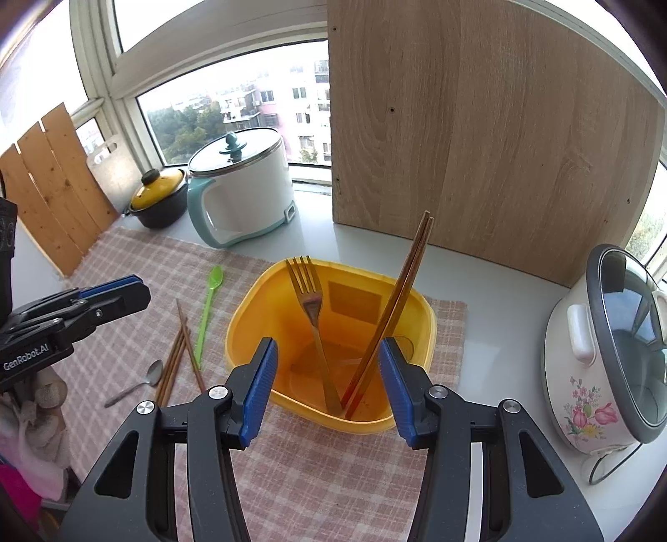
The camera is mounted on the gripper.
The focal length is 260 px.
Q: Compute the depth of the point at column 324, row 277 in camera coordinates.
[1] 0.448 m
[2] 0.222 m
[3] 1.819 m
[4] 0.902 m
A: 2
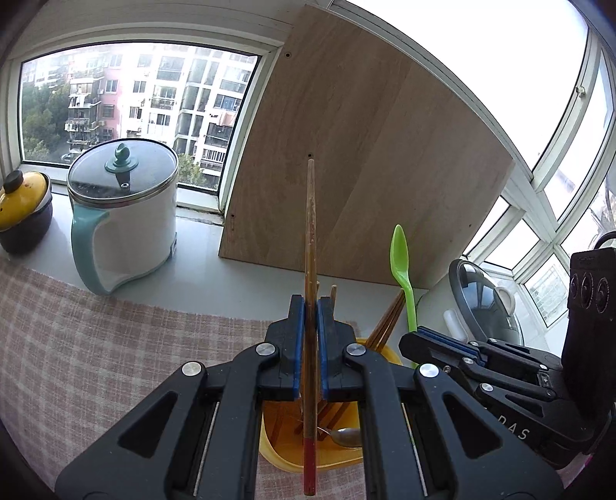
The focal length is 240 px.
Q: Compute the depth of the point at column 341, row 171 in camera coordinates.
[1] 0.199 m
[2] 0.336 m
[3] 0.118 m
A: 2
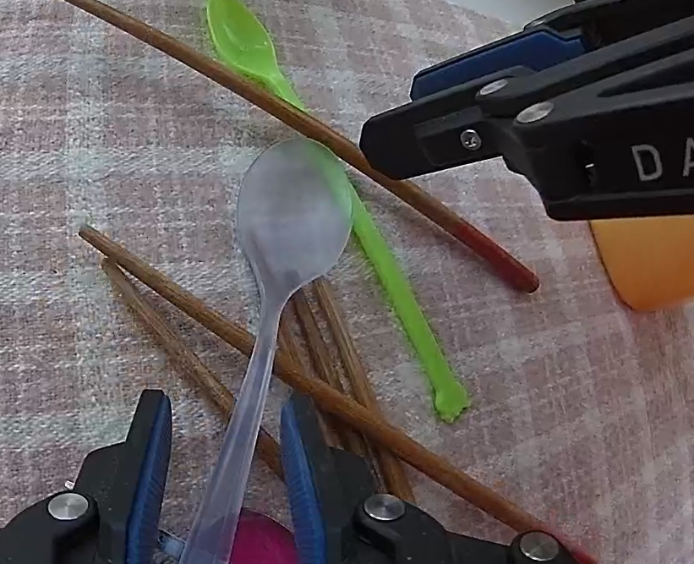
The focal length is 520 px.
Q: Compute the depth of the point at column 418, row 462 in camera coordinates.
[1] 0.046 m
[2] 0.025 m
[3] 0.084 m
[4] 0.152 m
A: 4
